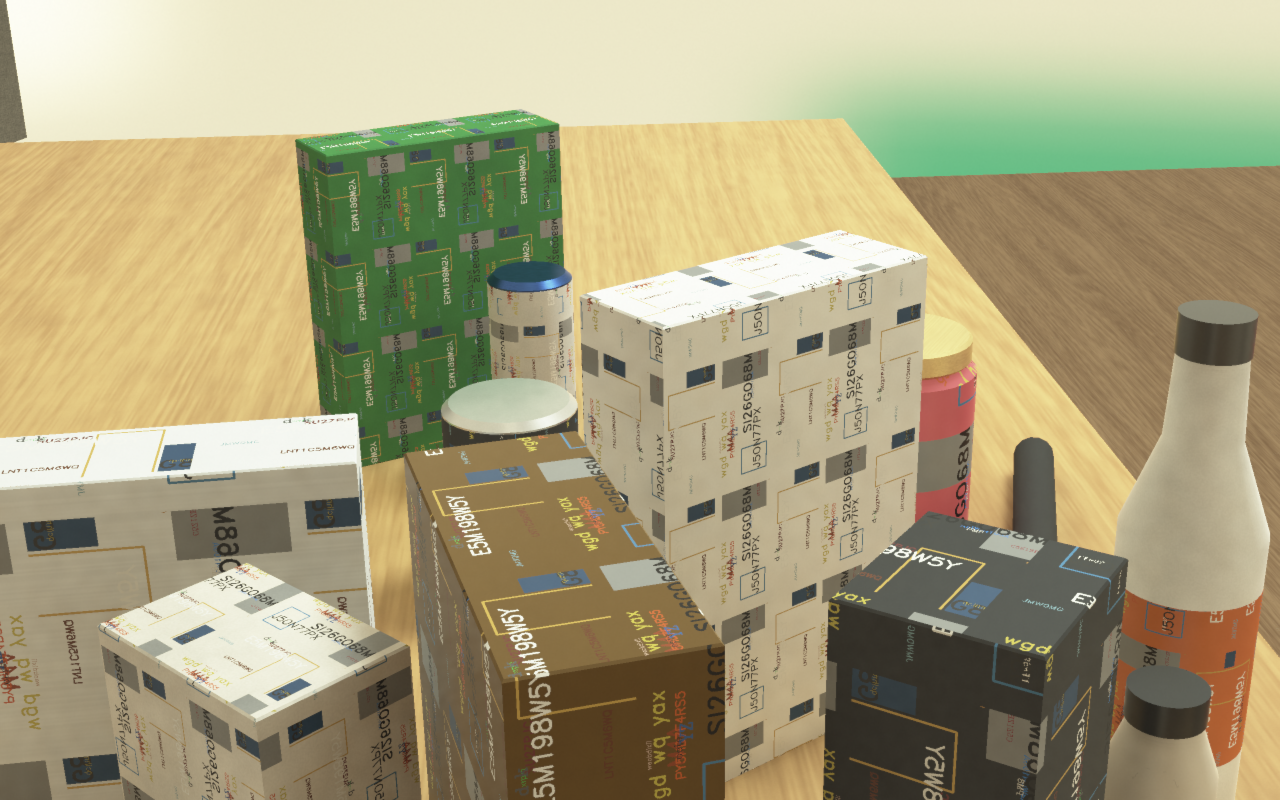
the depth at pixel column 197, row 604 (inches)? Maybe 23.6 inches.
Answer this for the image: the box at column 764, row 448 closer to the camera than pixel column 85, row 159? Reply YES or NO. YES
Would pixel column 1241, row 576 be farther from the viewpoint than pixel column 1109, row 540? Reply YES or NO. NO
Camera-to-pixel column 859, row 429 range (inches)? Roughly 29.6 inches.
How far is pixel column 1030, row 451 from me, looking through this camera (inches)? Its depth is about 41.2 inches.
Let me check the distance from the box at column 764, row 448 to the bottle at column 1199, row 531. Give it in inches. ~7.0 inches
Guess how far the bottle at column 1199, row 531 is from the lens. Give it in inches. I'd estimate 26.1 inches.
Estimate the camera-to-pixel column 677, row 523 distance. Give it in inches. I'd say 27.5 inches.
